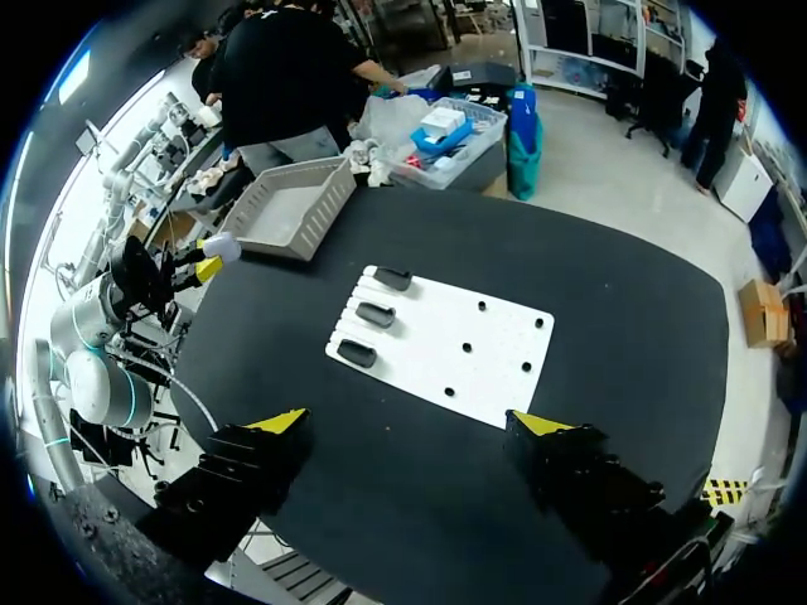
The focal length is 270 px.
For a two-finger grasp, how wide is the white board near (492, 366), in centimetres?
15.7 centimetres, roughly.

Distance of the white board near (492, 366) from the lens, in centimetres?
It's about 31.8 centimetres away.

